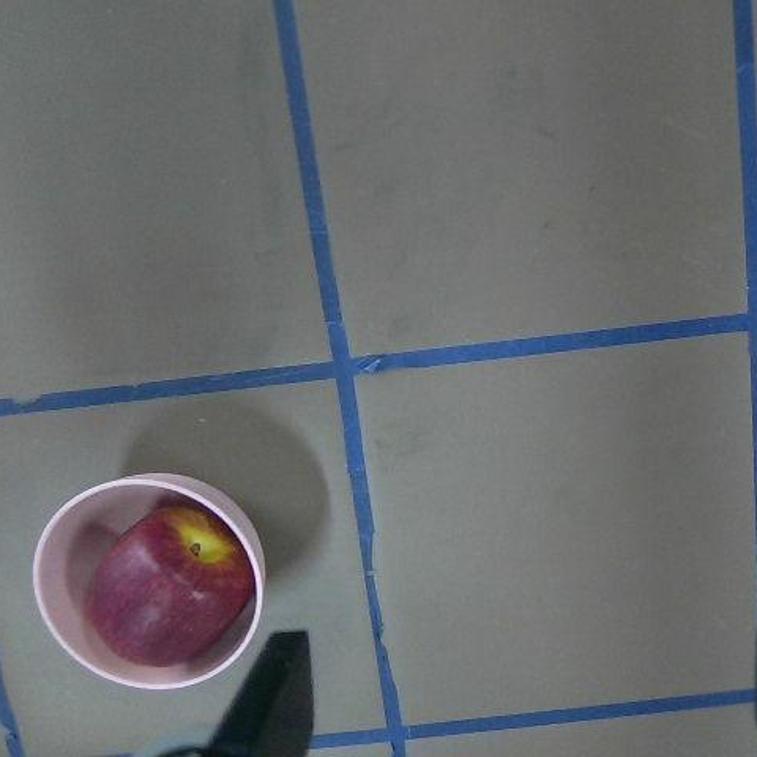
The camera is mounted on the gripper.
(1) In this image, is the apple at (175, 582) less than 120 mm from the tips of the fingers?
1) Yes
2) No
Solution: 2
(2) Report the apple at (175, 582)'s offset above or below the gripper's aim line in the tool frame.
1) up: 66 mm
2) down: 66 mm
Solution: 2
